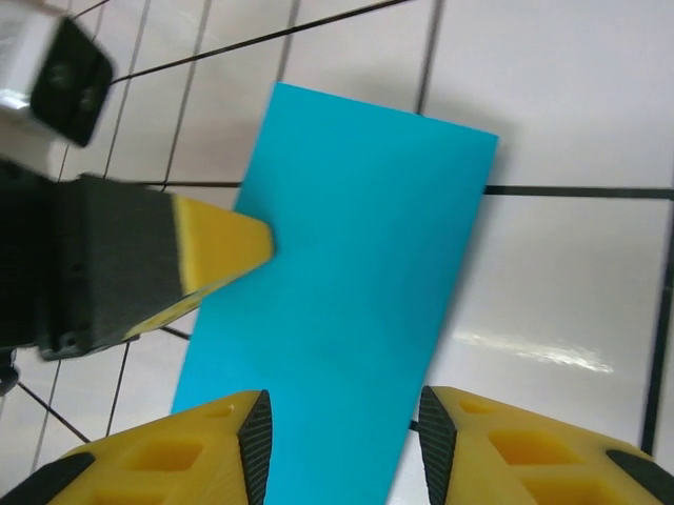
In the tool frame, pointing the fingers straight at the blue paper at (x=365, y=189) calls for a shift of 0.9 cm to the right and 2.2 cm up.
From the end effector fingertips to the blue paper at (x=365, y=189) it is 9.5 cm.
